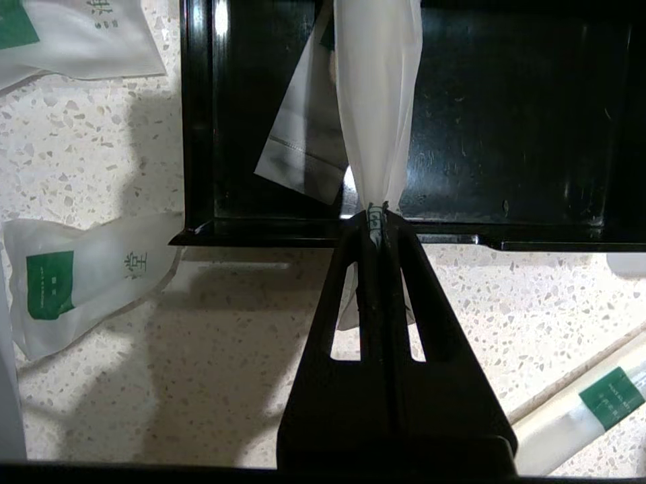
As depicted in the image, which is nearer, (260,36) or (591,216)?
(260,36)

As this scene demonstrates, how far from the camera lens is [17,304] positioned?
206mm

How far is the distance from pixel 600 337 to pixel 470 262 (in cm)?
9.3

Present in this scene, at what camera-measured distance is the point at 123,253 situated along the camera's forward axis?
7.40 inches

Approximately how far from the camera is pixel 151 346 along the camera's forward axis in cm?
23.1

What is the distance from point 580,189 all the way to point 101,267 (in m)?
0.23

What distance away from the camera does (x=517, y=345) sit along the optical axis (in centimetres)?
24.3

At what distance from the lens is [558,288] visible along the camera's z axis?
239 millimetres

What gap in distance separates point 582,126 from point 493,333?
11.6 centimetres

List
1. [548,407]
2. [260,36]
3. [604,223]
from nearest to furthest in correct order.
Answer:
1. [260,36]
2. [604,223]
3. [548,407]

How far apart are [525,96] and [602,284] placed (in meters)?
0.12

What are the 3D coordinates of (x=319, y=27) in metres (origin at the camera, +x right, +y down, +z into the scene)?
(-0.002, -0.093, 0.192)

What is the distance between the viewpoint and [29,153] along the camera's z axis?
0.21 metres

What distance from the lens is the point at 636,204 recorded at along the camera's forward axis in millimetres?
198

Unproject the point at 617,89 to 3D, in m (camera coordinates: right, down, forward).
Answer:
(0.141, -0.073, 0.205)

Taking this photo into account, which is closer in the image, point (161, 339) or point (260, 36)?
point (260, 36)

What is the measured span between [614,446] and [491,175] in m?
0.19

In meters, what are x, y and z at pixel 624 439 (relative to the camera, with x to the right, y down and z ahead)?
(0.183, 0.120, 0.257)

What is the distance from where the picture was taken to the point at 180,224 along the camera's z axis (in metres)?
0.20

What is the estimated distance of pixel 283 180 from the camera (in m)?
0.20

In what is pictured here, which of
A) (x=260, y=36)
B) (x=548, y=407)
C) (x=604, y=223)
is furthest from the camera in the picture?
(x=548, y=407)

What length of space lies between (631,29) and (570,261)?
4.58 inches

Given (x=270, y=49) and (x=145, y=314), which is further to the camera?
(x=145, y=314)
